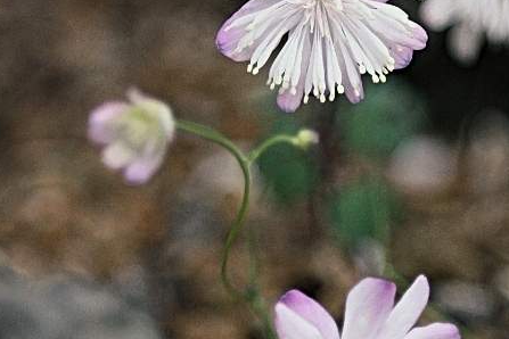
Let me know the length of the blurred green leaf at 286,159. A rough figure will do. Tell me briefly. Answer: Around 10 mm, longest side.
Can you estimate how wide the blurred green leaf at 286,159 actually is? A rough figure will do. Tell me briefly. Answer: Maybe 5 mm.
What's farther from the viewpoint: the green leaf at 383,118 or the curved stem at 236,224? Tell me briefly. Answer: It's the green leaf.
